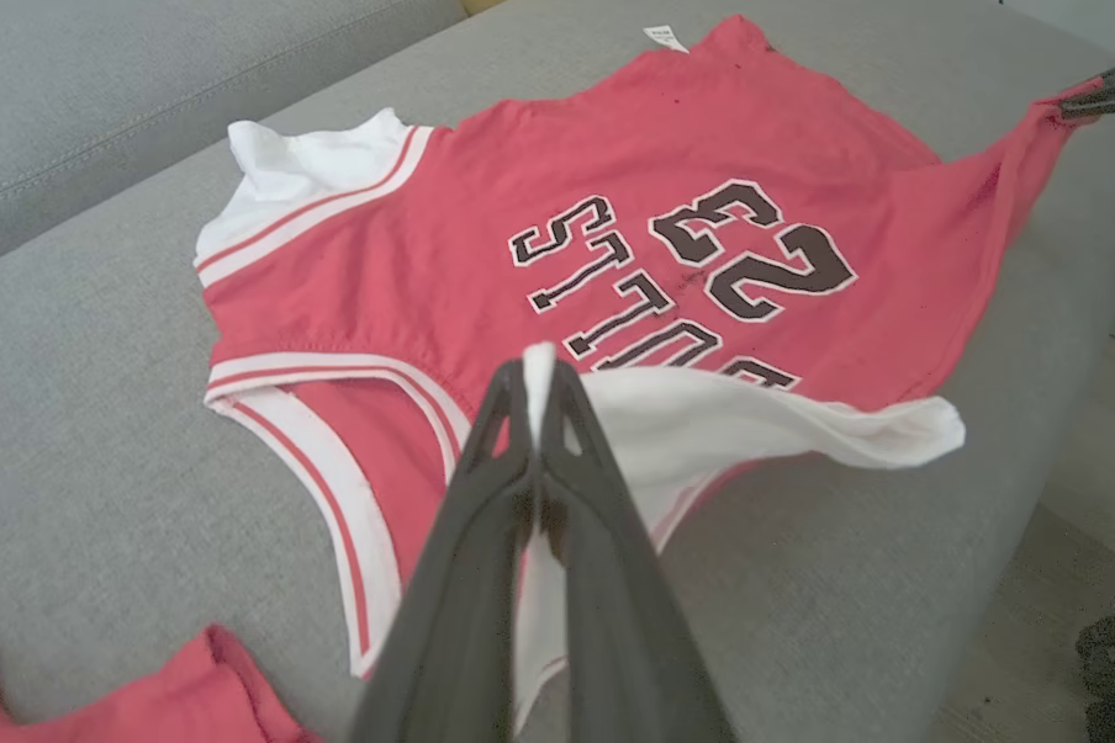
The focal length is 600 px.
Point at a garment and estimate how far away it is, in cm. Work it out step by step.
Location: (698, 221)
Opposite edges: (238, 421), (1056, 112)
Span in the image = √((1056 - 238)² + (421 - 112)²) = 874 px
Actual span ≈ 43.2 cm
Distance from the camera = focal length · actual span / span in the image = 600 · 43.2 / 874 = 29.7 cm
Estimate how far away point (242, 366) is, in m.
0.276
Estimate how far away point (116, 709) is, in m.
0.195
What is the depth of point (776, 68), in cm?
43.0
